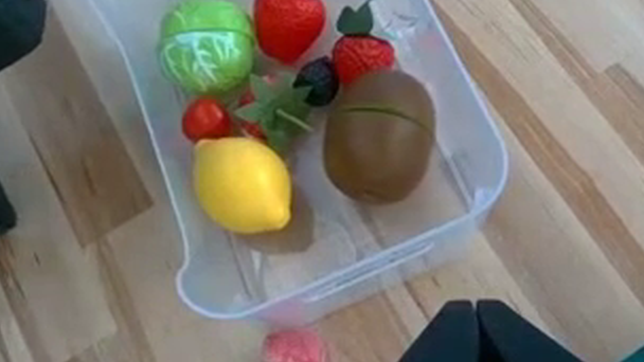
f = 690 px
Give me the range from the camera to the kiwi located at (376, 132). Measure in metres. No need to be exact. 0.32
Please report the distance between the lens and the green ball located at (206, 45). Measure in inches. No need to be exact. 14
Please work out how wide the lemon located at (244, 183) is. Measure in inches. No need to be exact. 2
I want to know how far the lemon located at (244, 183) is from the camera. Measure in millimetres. 323
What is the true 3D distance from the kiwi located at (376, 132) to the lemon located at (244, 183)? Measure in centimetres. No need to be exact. 7
